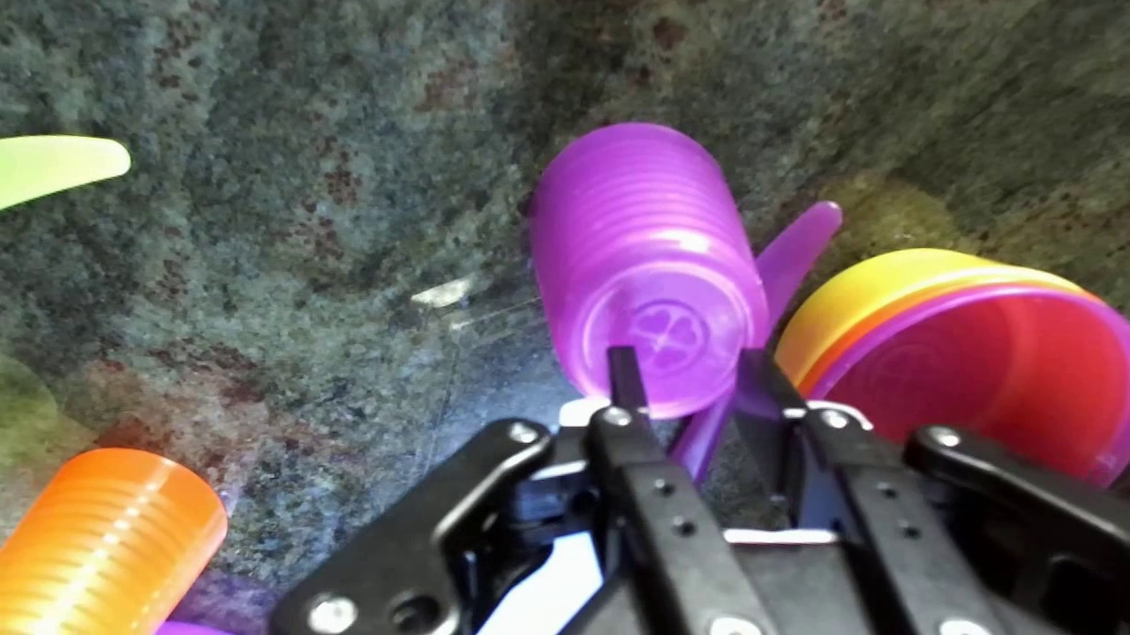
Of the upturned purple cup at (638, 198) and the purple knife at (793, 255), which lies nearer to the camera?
The nearer one is the upturned purple cup.
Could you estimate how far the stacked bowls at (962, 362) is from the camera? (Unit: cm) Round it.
It's 26 cm away.
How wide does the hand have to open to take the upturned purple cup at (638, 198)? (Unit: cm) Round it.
Something like 6 cm.
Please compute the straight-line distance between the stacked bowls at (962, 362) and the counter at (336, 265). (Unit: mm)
Just about 248 mm.
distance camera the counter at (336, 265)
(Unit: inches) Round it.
The camera is 10 in from the counter at (336, 265).
